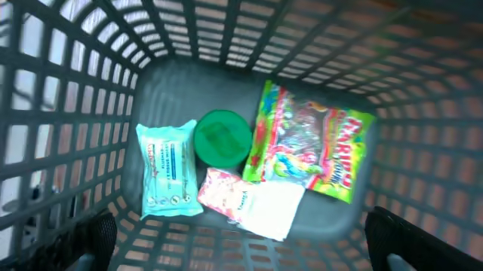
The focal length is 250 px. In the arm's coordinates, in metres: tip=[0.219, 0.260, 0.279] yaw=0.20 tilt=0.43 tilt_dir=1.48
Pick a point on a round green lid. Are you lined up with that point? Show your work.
Round green lid: pixel (223, 139)
Going straight down, the gripper lands at: (220, 158)
Offset right in the image ≈ 0.003 m
Offset up in the image ≈ 0.021 m
Image right, in the arm's axes = (cos(yaw), sin(yaw)) = (cos(0.20), sin(0.20)) = (0.980, 0.199)
Image up, in the arm's axes = (-sin(yaw), cos(yaw)) = (-0.199, 0.980)
Move = offset right × image right + offset up × image up = 0.003 × (0.980, 0.199) + 0.021 × (-0.199, 0.980) = (-0.001, 0.021) m
Target = tip + move = (0.219, 0.260) + (-0.001, 0.021) = (0.218, 0.281) m
Length of the move = √((-0.001)² + 0.021²) = 0.021 m
Lined up (within 0.02 m)? 0.021 ≥ 0.02, so no
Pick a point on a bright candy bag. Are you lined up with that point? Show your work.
Bright candy bag: pixel (313, 143)
Going straight down, the gripper lands at: (220, 158)
Offset right in the image ≈ 0.127 m
Offset up in the image ≈ 0.014 m
Image right, in the arm's axes = (cos(yaw), sin(yaw)) = (cos(0.20), sin(0.20)) = (0.980, 0.199)
Image up, in the arm's axes = (-sin(yaw), cos(yaw)) = (-0.199, 0.980)
Move = offset right × image right + offset up × image up = 0.127 × (0.980, 0.199) + 0.014 × (-0.199, 0.980) = (0.122, 0.039) m
Target = tip + move = (0.219, 0.260) + (0.122, 0.039) = (0.341, 0.299) m
Length of the move = √(0.122² + 0.039²) = 0.128 m
Lined up (within 0.02 m)? 0.128 ≥ 0.02, so no
